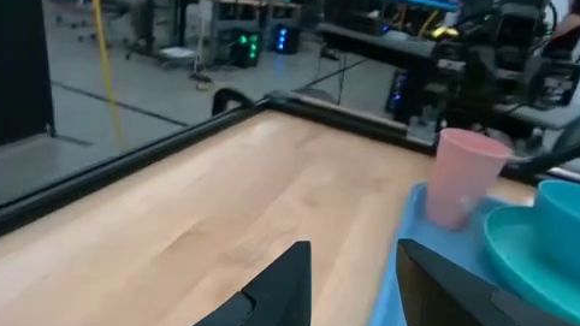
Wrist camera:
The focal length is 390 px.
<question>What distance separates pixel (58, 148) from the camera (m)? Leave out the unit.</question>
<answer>2.301</answer>
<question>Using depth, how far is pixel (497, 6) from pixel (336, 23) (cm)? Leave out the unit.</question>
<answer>82.7</answer>
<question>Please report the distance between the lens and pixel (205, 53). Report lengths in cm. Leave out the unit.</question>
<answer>467.5</answer>
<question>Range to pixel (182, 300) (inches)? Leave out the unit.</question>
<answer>11.7</answer>
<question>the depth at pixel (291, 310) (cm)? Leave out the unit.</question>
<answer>7.1</answer>
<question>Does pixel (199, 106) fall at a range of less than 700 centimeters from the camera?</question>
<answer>Yes</answer>
